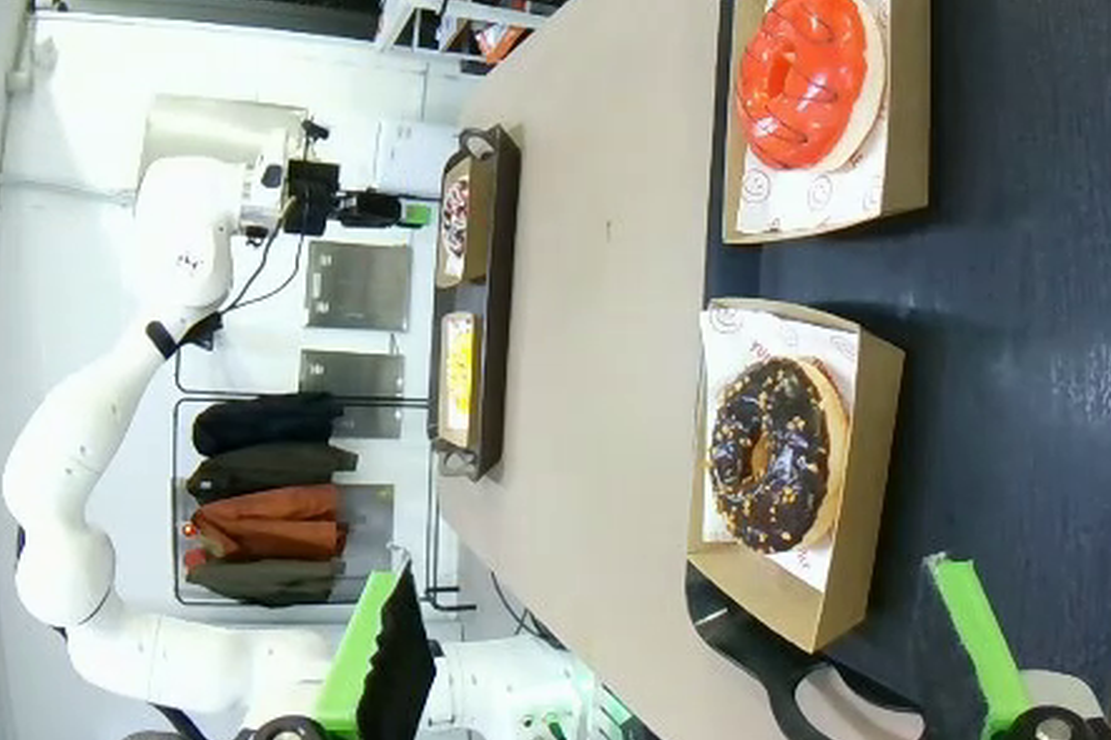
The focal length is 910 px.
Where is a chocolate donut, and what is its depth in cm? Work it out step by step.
Location: (778, 440)
Endpoints: (764, 550), (787, 360)
Apparent span = √((787 − 764)² + (550 − 360)²) = 191 px
Actual span ≈ 9.0 cm
Depth = focal length × actual span / apparent span = 910 × 9.0 / 191 = 42.9 cm
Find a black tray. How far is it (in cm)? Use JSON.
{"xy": [1016, 289], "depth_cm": 33.0}
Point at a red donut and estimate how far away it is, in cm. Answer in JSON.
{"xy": [811, 76], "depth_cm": 40.4}
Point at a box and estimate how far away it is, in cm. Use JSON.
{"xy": [801, 613], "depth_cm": 39.5}
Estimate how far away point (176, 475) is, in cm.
388.6
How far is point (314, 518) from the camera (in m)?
3.910
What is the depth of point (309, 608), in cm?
413.5
